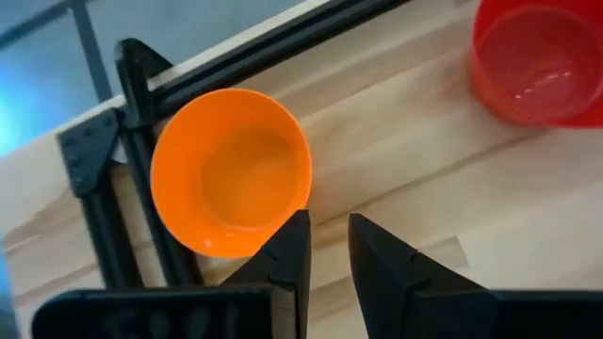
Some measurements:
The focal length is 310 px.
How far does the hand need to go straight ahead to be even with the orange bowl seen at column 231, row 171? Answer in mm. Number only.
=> 152
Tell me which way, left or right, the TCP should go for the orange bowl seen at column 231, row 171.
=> left
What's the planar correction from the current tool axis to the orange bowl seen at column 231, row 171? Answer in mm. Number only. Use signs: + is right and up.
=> (-74, -34)
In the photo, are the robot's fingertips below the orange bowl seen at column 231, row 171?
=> yes
